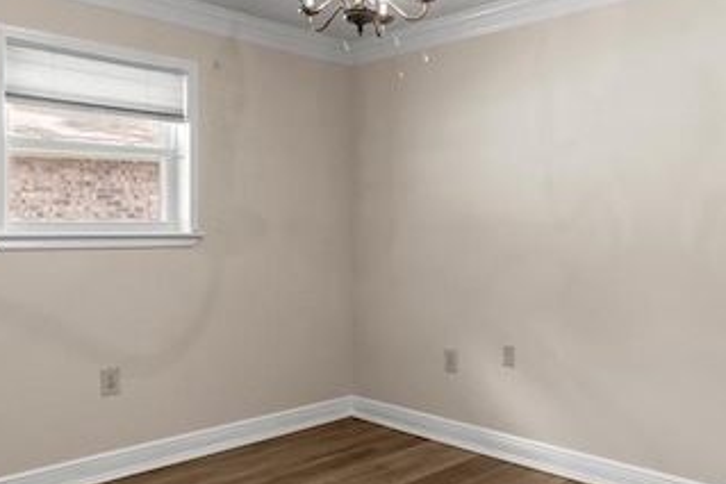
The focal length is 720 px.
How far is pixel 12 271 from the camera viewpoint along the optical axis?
3426mm

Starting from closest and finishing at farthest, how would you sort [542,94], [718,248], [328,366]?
[718,248] < [542,94] < [328,366]

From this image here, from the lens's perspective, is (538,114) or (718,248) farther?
(538,114)

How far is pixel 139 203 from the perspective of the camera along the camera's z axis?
393cm

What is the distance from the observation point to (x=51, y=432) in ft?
11.7

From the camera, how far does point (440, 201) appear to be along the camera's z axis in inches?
168

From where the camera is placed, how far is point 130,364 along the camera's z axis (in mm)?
3827

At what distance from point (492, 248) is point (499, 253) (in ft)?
0.17

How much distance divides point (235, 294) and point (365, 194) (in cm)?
109

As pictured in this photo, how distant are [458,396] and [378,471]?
72 cm

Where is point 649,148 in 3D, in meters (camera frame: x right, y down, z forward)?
(1.37, -0.45, 3.30)

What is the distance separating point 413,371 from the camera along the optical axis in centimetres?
447

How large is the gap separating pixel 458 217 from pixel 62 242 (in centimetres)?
211

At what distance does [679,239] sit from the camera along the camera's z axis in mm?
3206

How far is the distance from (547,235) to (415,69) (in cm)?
139

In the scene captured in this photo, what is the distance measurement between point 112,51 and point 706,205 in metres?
2.99

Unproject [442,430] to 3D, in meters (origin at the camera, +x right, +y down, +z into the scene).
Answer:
(0.48, 1.11, 4.27)

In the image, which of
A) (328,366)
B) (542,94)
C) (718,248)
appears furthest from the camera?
(328,366)

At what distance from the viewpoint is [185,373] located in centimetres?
402

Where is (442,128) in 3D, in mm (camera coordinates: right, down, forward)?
(485, -686, 4237)

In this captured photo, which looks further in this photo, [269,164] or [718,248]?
[269,164]

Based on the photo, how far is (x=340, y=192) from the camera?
4.76 metres

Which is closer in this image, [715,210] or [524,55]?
[715,210]
